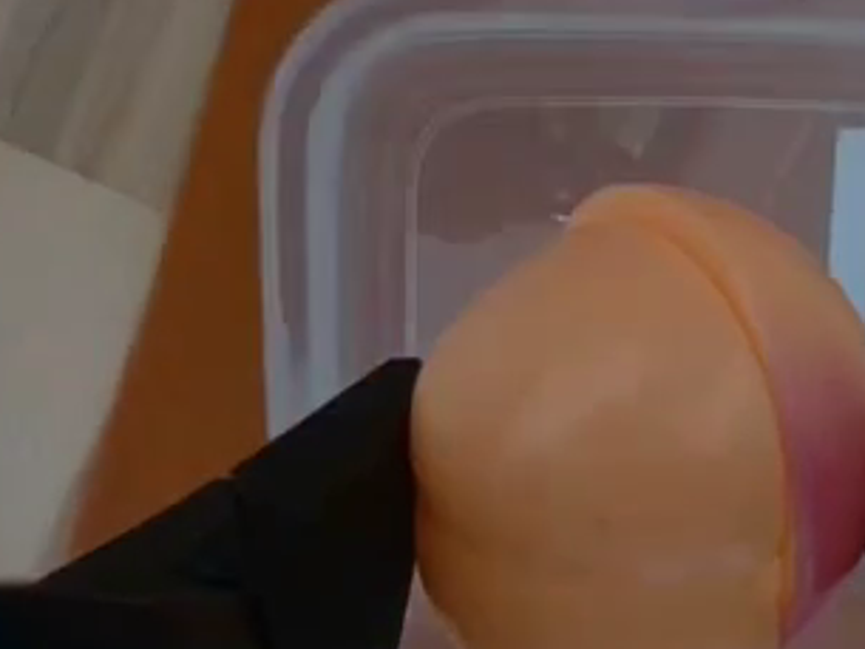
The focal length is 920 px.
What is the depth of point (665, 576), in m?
0.080
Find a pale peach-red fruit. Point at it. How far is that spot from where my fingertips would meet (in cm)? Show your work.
Where the fingertips would meet: pixel (639, 413), depth ≈ 11.0 cm
Pale peach-red fruit: pixel (639, 460), depth ≈ 7.9 cm
Forward = object depth − fingertip depth = 7.9 − 11.0 = -3.1 cm
Right of the fingertips ≈ -0.3 cm
Down from the fingertips ≈ -0.1 cm
Total distance = √(forward² + right² + down²) = √((-3.1)² + (-0.3)² + (-0.1)²) = 3.1 cm
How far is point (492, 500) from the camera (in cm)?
8.2
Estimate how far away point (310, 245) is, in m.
0.130
